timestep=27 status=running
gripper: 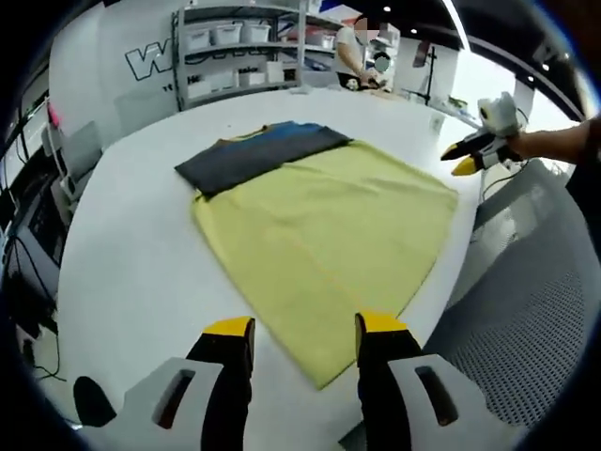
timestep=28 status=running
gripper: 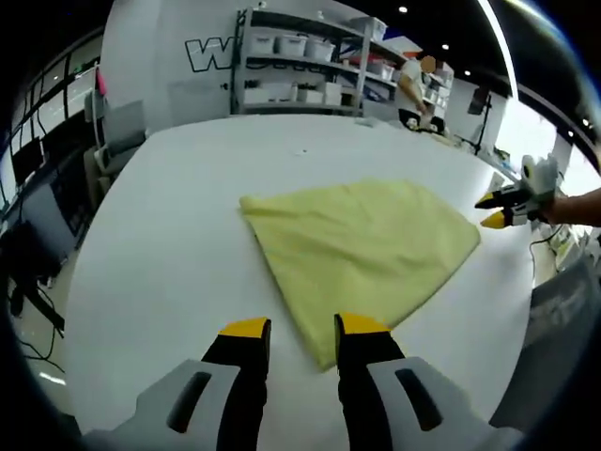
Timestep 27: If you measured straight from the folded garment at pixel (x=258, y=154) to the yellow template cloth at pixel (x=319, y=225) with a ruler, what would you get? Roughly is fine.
19cm

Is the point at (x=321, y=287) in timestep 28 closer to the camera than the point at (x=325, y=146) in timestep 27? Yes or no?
yes

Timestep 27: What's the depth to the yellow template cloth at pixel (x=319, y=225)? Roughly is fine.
22cm

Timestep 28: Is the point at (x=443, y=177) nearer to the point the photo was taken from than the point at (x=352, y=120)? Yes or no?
yes

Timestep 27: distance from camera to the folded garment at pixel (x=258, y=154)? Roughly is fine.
32cm

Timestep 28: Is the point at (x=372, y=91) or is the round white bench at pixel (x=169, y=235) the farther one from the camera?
the point at (x=372, y=91)

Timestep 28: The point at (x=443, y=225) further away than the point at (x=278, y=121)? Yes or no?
no

